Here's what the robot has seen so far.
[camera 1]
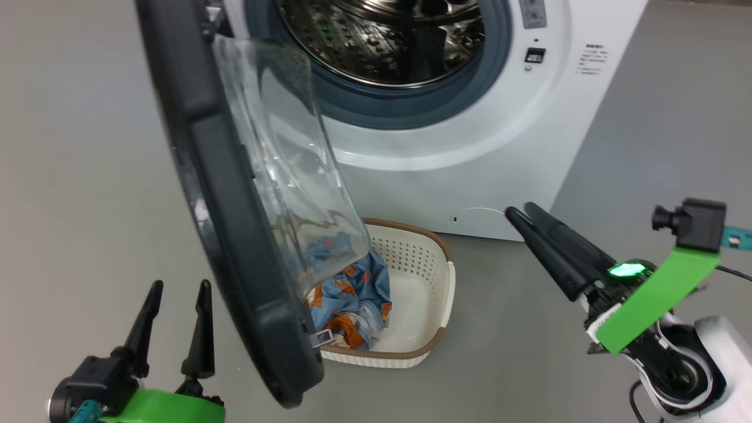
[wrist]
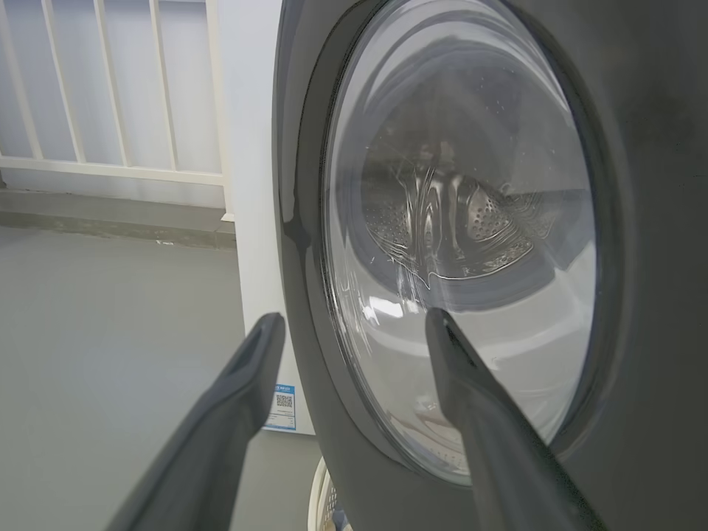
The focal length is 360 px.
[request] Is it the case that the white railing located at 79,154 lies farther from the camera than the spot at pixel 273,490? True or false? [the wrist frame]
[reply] True
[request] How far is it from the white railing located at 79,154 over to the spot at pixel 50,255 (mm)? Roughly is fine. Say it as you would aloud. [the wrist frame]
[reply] Three hundred forty-seven millimetres
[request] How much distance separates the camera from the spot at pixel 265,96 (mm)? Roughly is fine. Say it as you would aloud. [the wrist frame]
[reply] Three hundred sixty-eight millimetres
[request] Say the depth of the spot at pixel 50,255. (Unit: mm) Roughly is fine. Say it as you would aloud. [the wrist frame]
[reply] One thousand one hundred millimetres
